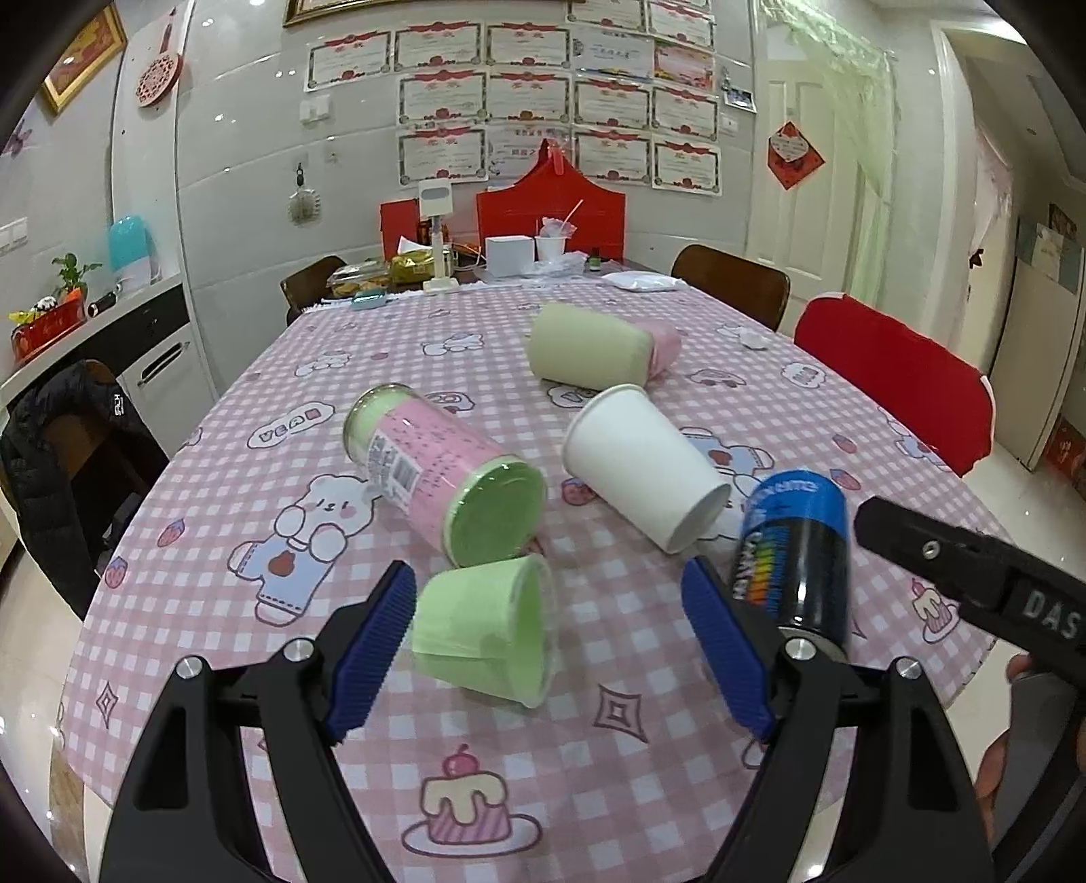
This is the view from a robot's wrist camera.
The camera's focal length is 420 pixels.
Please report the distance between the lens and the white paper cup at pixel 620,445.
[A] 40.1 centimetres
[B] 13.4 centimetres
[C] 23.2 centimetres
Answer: [C]
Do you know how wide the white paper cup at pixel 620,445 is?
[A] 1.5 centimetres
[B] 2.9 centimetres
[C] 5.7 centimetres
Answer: [C]
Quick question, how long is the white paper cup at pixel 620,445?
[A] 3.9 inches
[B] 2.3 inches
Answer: [A]
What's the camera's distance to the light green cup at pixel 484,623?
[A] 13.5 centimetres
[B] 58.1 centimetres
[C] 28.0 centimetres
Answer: [A]
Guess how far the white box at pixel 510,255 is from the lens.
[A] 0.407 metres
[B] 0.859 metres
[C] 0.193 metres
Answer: [B]
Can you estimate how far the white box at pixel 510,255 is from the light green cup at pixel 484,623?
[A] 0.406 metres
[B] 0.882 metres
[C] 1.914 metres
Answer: [B]
